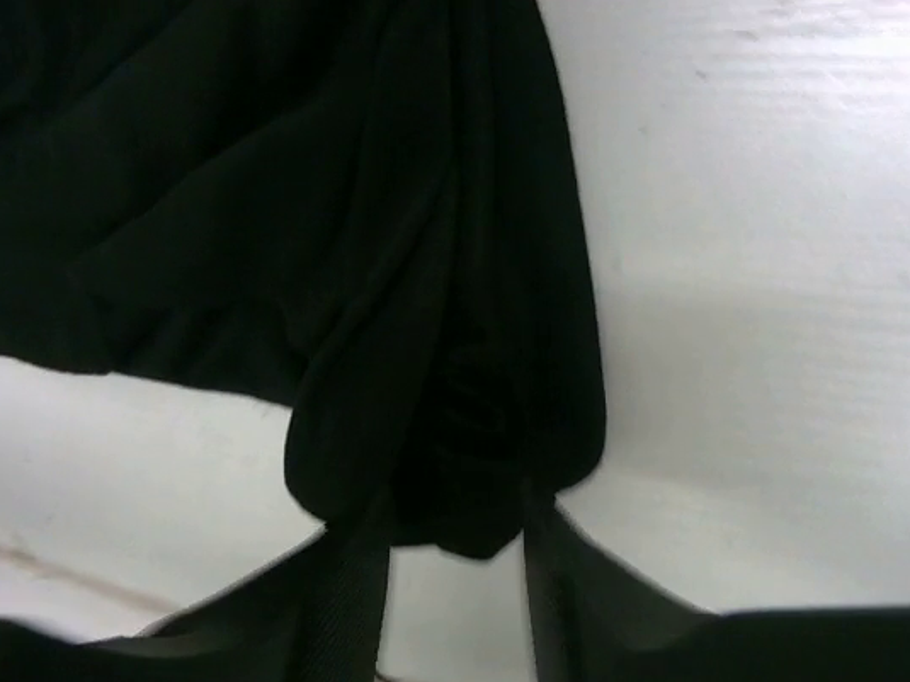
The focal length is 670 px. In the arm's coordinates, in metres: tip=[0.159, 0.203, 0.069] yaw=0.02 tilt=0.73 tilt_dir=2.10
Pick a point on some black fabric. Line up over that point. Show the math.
Black fabric: pixel (301, 203)
Where the gripper would land: (516, 446)
Gap right in the image ~ -0.061 m
Gap up in the image ~ 0.066 m
Image right, in the arm's axes = (cos(yaw), sin(yaw)) = (cos(0.02), sin(0.02)) = (1.000, 0.020)
Image up, in the arm's axes = (-sin(yaw), cos(yaw)) = (-0.020, 1.000)
Move = gap right * image right + gap up * image up = -0.061 * (1.000, 0.020) + 0.066 * (-0.020, 1.000) = (-0.062, 0.065) m
New position = tip + move = (0.159, 0.203) + (-0.062, 0.065) = (0.097, 0.268) m
Distance to move = sqrt((-0.062)**2 + 0.065**2) = 0.090 m
Lined up already (within 0.02 m)? 0.090 >= 0.02, so no
